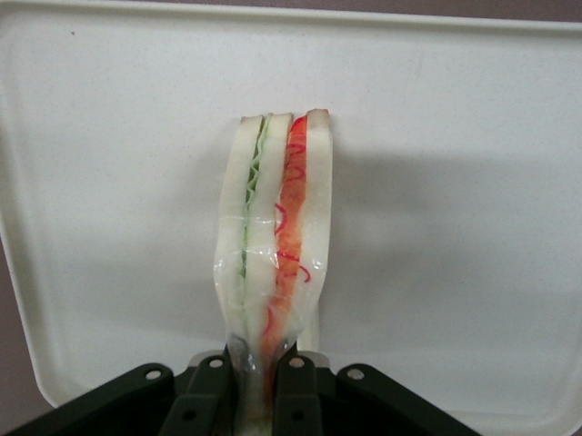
Q: Determine whether the spot at <488, 58> is located at a distance greater than 90mm from the camera. Answer yes or no.
A: Yes
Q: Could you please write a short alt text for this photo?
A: A black robotic gripper holds a clear-wrapped sandwich with green and orange-red fillings over a pale tray.
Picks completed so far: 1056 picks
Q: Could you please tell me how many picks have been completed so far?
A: 1056 picks
Q: Between the tray seen at <472, 136> and the spot at <96, 240>, what's closest to the camera?
A: The tray seen at <472, 136>
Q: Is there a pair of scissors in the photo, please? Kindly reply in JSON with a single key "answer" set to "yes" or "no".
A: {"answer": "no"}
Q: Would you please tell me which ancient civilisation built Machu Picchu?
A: The Inca civilisation
Q: Tell me how far into the scene the spot at <158, 329> sits, measured from the camera. Use millimeters. A rough figure will do.
A: 238mm
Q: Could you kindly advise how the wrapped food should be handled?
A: Please grip it gently, since it is soft and squeezing too hard could crush it or tear the wrapper.
Q: What's the length of the vector from the spot at <65, 138> to the tray seen at <472, 136> in millimeters? A rough figure will do.
A: 225mm
